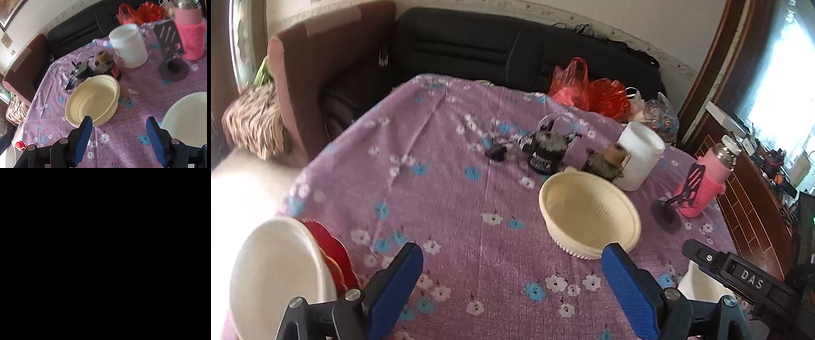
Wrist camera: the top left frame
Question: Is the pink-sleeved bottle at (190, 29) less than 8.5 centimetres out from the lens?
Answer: nope

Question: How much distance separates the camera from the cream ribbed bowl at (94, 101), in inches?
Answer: Around 12.6 inches.

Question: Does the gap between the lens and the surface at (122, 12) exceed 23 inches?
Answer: yep

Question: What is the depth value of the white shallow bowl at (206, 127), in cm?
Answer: Around 13.5 centimetres.

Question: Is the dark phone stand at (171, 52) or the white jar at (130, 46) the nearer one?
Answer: That's the dark phone stand.

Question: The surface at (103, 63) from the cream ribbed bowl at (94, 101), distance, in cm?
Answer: Somewhere around 10.8 centimetres.

